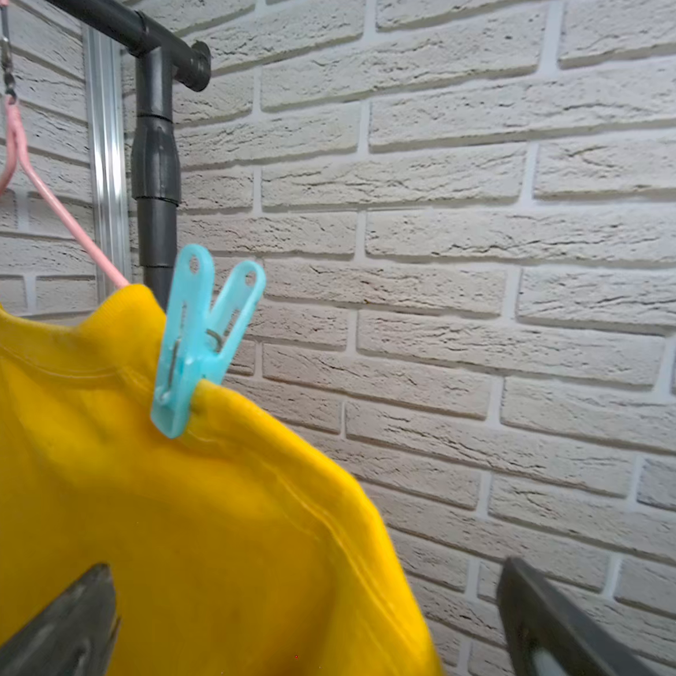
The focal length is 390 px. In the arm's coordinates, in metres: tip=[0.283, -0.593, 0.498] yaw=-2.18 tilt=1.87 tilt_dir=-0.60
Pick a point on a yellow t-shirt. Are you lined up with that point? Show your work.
Yellow t-shirt: at (243, 496)
Where the gripper would land if lowered straight down: (307, 652)
Error right in the picture ≈ -0.019 m
Error up in the picture ≈ 0.021 m
Picture right, in the arm's axes = (cos(yaw), sin(yaw)) = (cos(-2.18), sin(-2.18)) = (-0.572, -0.820)
Picture up, in the arm's axes = (-sin(yaw), cos(yaw)) = (0.820, -0.572)
Move = error right × picture right + error up × picture up = -0.019 × (-0.572, -0.820) + 0.021 × (0.820, -0.572) = (0.028, 0.004) m
New position = tip + move = (0.283, -0.593) + (0.028, 0.004) = (0.311, -0.589) m
Length of the move = √(0.028² + 0.004²) = 0.028 m
Lined up (within 0.02 m)? 0.028 ≥ 0.02, so no
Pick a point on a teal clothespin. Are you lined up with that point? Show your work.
Teal clothespin: at (204, 330)
Where the gripper would land if lowered straight down: (307, 652)
Error right in the picture ≈ -0.033 m
Error up in the picture ≈ 0.030 m
Picture right, in the arm's axes = (cos(yaw), sin(yaw)) = (cos(-2.18), sin(-2.18)) = (-0.572, -0.820)
Picture up, in the arm's axes = (-sin(yaw), cos(yaw)) = (0.820, -0.572)
Move = error right × picture right + error up × picture up = -0.033 × (-0.572, -0.820) + 0.030 × (0.820, -0.572) = (0.043, 0.010) m
New position = tip + move = (0.283, -0.593) + (0.043, 0.010) = (0.326, -0.583) m
Length of the move = √(0.043² + 0.010²) = 0.044 m
Lined up (within 0.02 m)? 0.044 ≥ 0.02, so no
